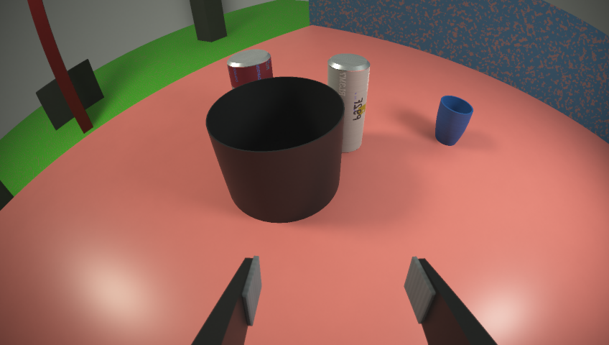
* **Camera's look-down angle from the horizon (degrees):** 46
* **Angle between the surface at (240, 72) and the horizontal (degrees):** 90
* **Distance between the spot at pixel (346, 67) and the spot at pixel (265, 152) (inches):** 6
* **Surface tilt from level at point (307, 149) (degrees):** 90
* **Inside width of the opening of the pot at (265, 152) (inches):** 6
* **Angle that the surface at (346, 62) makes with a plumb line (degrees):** 89
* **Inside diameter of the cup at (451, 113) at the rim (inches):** 2
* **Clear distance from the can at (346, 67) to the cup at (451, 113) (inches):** 5
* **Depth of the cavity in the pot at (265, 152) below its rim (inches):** 4
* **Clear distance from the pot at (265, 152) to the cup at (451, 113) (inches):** 7
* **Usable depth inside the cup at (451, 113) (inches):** 2
